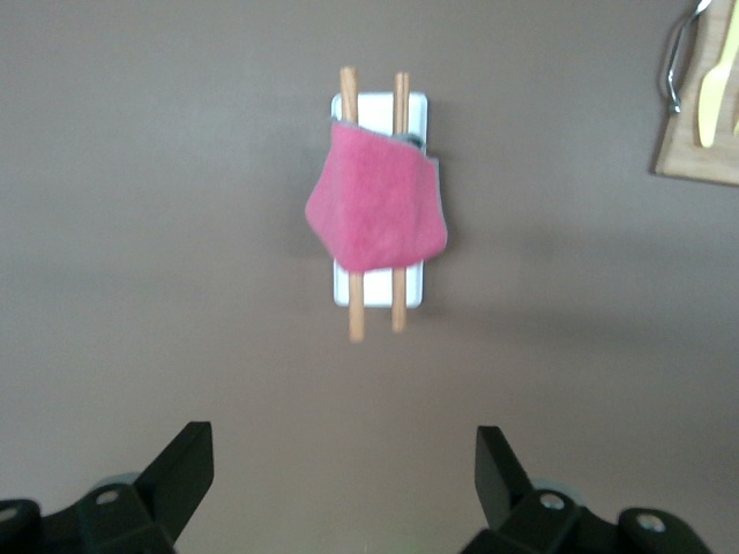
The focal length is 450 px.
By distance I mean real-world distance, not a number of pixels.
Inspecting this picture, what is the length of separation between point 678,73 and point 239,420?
66.0 cm

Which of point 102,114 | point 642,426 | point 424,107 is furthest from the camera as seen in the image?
point 642,426

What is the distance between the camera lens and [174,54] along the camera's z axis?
504 mm

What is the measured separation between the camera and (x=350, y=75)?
376mm

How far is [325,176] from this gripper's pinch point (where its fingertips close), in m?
0.308

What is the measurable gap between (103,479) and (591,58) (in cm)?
82.3

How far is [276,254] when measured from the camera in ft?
1.791

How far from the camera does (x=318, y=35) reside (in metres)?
0.490

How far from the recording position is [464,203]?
0.518m

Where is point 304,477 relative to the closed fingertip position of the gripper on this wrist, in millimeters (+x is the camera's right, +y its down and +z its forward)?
(-84, 205, 445)

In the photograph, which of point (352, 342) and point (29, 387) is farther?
point (29, 387)

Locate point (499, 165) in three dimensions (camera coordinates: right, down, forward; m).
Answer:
(0.143, -0.132, 0.507)

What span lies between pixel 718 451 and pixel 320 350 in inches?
20.40

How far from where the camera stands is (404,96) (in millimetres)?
400

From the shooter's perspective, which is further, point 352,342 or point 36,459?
point 36,459

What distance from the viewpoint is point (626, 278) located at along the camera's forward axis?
0.523 meters

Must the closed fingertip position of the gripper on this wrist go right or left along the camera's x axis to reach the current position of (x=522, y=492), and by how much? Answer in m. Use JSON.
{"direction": "right", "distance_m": 0.049}

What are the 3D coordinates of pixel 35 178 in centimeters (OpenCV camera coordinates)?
(-41.6, -12.7, 54.5)

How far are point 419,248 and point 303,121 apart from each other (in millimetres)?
211

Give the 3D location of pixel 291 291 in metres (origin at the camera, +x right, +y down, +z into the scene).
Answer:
(-0.101, 0.012, 0.555)

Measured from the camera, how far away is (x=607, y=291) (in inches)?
20.79

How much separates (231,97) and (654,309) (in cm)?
55.4

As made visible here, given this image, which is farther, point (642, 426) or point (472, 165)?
point (642, 426)

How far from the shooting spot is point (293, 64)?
49.8cm

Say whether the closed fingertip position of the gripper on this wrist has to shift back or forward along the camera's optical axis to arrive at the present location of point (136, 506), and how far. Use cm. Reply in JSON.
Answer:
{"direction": "back", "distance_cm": 5.4}

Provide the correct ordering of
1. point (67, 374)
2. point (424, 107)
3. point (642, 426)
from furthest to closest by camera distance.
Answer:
point (67, 374), point (642, 426), point (424, 107)

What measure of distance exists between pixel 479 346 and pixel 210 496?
430 mm
